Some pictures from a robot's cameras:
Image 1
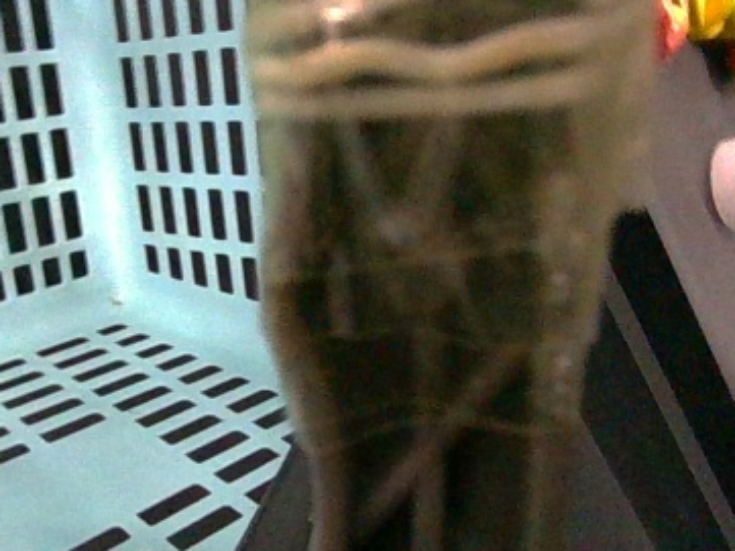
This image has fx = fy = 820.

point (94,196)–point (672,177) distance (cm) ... 68.5
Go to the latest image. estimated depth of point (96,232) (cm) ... 34.9
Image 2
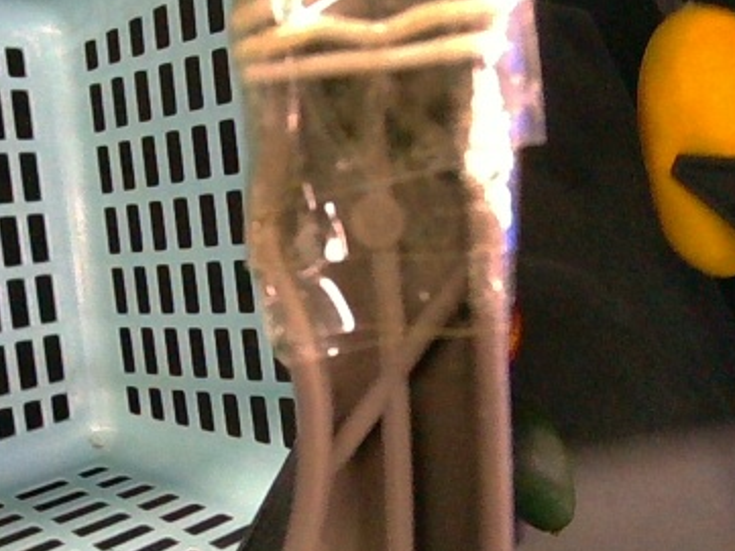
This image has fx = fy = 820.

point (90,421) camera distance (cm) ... 34.0
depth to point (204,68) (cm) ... 28.9
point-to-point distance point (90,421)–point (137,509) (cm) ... 6.0
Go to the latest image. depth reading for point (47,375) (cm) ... 33.2
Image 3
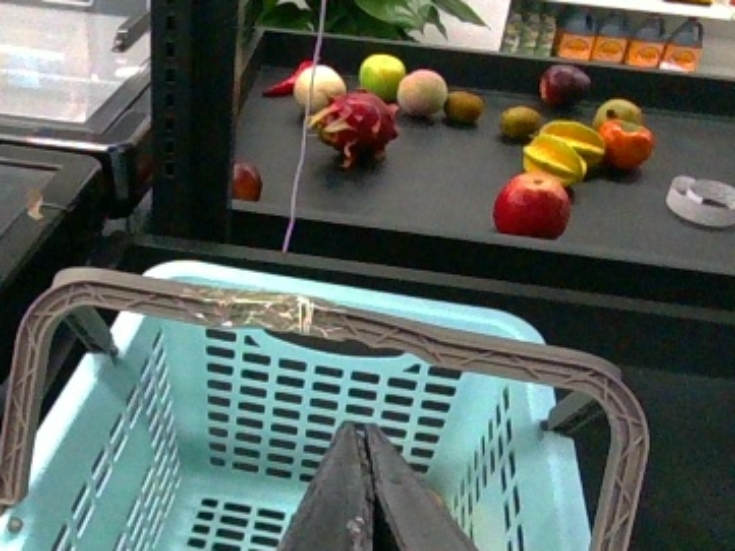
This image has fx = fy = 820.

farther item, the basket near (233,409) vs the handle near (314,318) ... basket
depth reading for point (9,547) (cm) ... 36.5
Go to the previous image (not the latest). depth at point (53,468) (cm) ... 32.4
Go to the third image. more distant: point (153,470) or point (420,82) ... point (420,82)
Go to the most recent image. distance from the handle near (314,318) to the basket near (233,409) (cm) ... 30.8
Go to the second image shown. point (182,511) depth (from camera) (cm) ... 29.4
